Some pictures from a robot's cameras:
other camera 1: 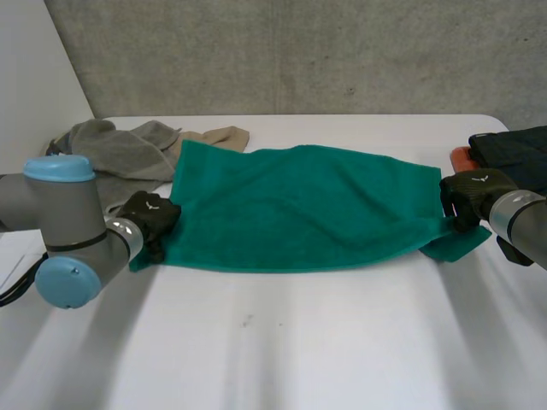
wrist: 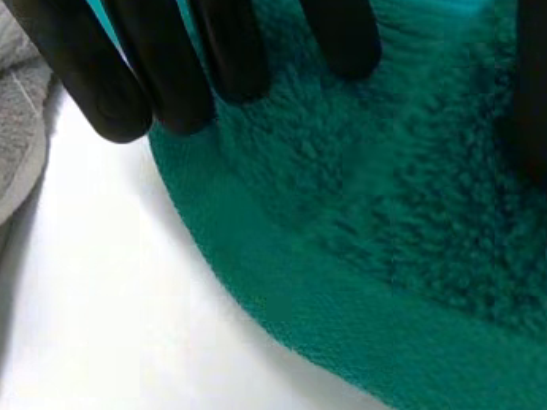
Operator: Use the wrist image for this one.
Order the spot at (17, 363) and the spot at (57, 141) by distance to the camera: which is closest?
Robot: the spot at (17, 363)
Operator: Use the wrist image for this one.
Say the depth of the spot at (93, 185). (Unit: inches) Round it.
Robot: around 8 inches
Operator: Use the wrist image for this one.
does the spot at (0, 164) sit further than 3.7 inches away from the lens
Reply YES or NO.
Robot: YES
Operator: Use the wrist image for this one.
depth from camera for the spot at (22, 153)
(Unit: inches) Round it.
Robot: around 9 inches
